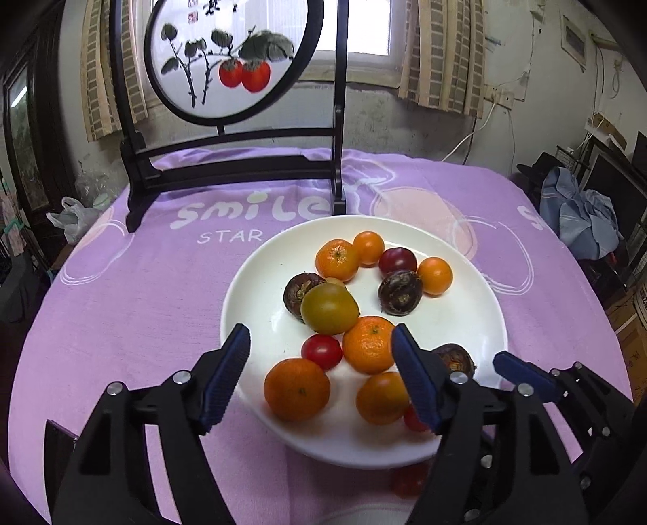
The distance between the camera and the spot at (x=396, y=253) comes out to 0.23 m.
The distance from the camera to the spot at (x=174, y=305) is 0.23 m.
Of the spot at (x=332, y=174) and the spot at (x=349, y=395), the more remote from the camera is the spot at (x=332, y=174).
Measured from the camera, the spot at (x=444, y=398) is 0.07 m away.
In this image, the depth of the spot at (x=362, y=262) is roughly 0.26 m.
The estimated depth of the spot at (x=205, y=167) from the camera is 0.35 m.
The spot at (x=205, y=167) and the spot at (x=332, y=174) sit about 0.20 m from each other.
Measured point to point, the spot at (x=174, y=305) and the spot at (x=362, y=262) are 0.21 m apart.
